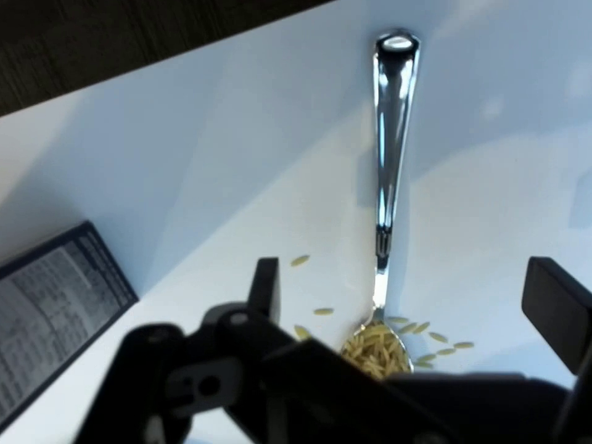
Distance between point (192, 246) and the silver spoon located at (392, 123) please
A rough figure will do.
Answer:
Roughly 0.10 m.
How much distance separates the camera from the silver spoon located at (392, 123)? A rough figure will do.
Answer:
Roughly 0.18 m.
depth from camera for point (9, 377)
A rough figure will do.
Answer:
Roughly 0.14 m.
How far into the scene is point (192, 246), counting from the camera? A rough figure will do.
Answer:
Roughly 0.20 m.
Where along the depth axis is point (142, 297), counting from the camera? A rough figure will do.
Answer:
Roughly 0.21 m.
